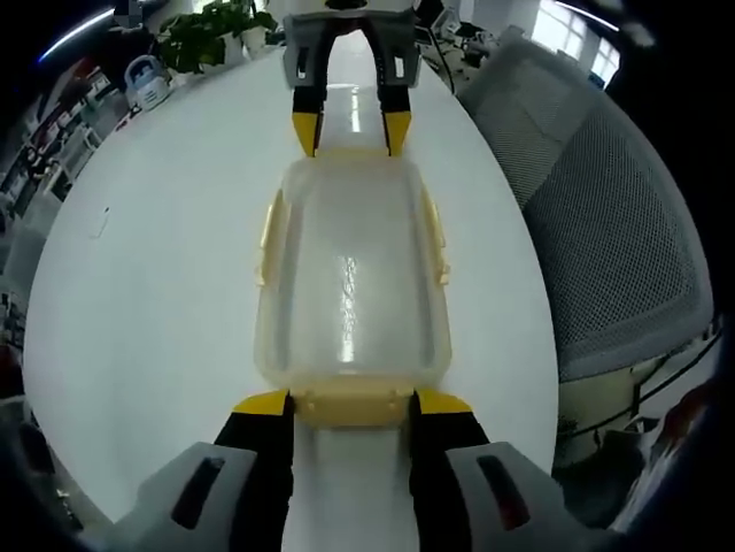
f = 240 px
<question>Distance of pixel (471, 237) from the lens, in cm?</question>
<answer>18.8cm.</answer>
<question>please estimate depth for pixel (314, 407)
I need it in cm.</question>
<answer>Close to 10.3cm.</answer>
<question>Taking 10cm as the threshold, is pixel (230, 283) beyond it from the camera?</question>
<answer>Yes.</answer>
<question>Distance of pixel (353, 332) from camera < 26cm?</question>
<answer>Yes.</answer>
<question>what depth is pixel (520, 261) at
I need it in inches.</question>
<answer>Somewhere near 7.0in.</answer>
